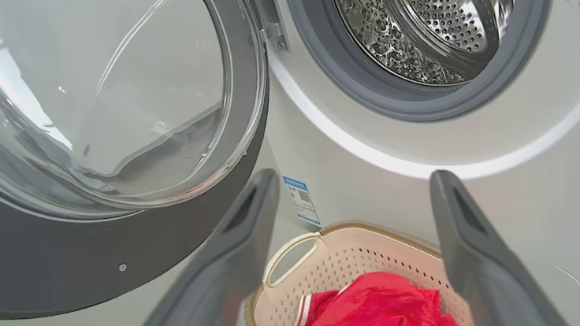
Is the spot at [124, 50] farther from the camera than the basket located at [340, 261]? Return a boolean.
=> False
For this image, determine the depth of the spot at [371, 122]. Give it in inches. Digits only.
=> 21.4
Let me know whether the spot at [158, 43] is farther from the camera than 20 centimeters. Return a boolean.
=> True
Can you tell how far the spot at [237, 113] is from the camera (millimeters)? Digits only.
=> 473
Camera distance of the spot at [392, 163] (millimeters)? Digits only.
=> 541
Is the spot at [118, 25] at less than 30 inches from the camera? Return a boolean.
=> True
